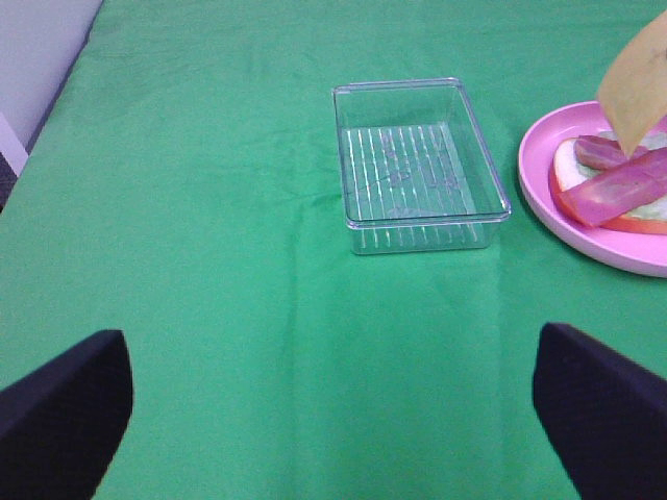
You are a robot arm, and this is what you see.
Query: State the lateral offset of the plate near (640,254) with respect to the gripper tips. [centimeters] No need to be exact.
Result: Right by 26 cm
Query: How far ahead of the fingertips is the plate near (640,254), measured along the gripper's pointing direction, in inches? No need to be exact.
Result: 12 in
